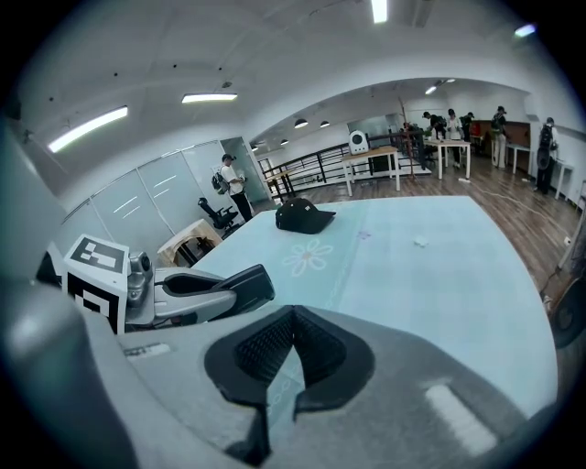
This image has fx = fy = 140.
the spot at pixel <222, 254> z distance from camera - 62.9 cm
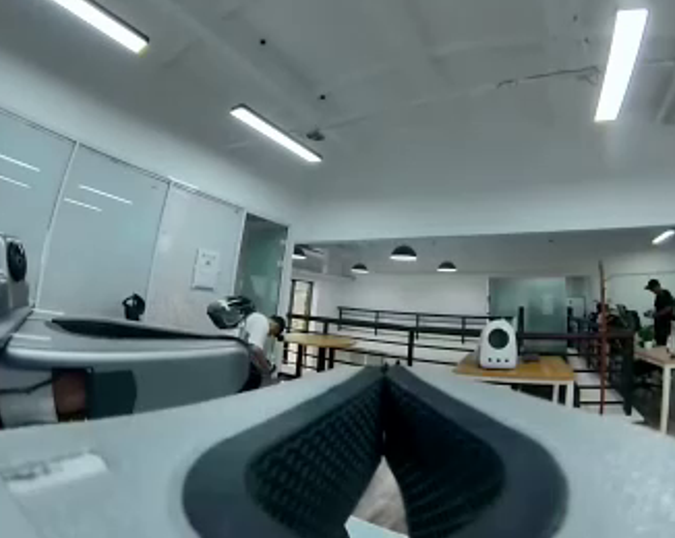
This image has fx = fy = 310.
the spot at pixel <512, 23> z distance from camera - 186.1 cm
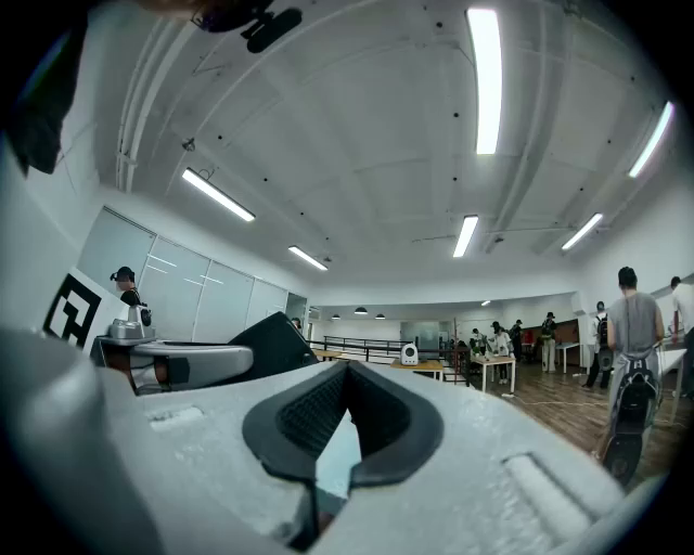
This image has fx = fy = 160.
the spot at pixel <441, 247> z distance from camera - 389.1 cm
